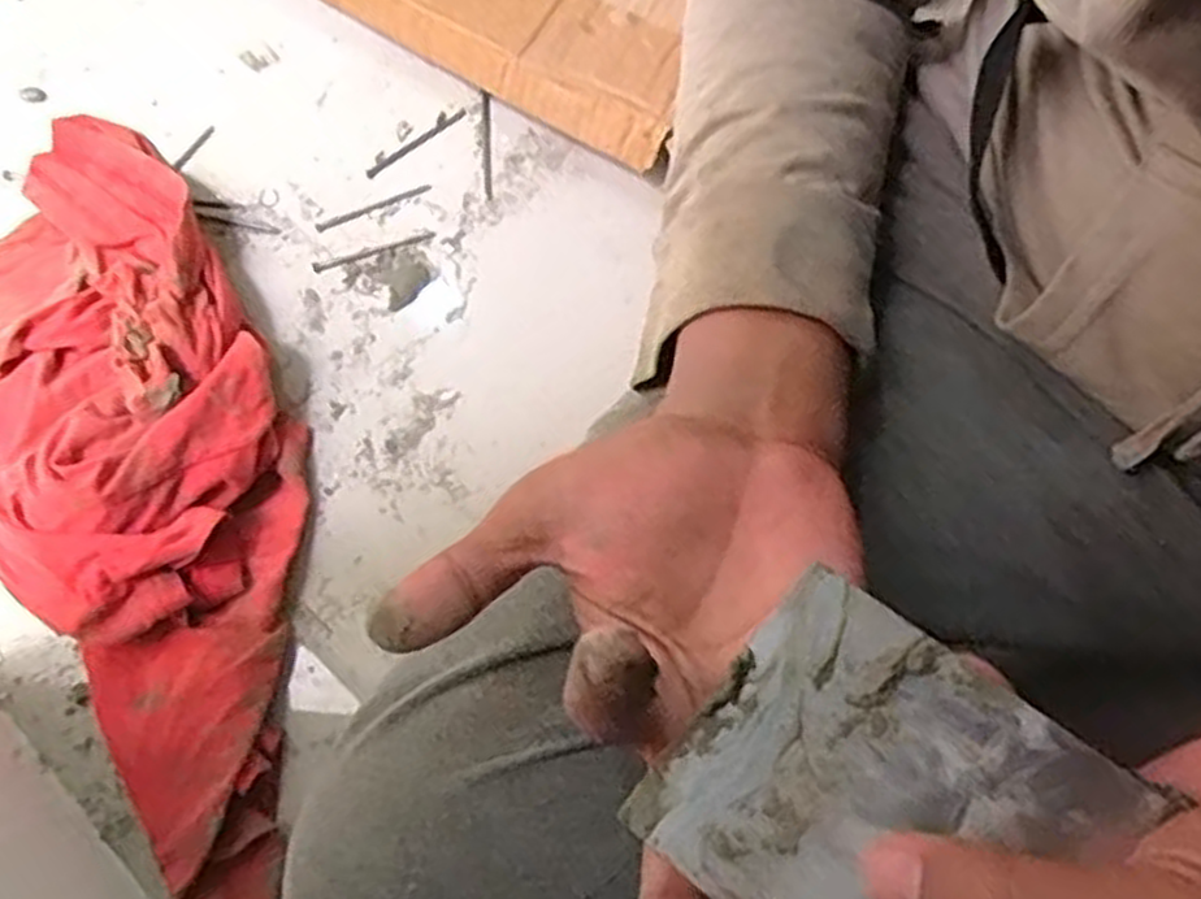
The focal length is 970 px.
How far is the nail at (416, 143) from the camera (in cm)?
60.3
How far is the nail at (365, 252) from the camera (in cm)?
58.3
